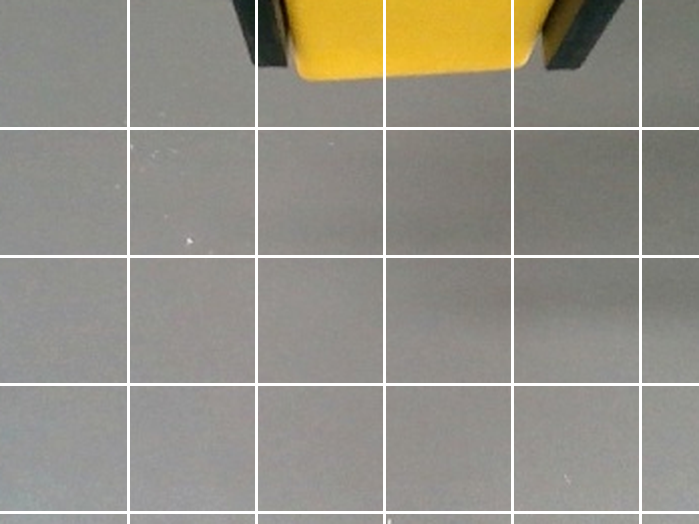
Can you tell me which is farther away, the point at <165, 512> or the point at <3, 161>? point at <3, 161>
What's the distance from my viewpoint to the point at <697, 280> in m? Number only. 0.547
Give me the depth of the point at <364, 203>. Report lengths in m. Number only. 0.563
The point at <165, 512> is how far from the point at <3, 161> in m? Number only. 0.278
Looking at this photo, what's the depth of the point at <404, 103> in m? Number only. 0.589
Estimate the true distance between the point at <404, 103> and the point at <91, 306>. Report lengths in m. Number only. 0.269
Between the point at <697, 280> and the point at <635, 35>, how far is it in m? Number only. 0.204
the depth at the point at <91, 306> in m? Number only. 0.537
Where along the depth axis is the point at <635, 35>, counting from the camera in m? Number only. 0.611
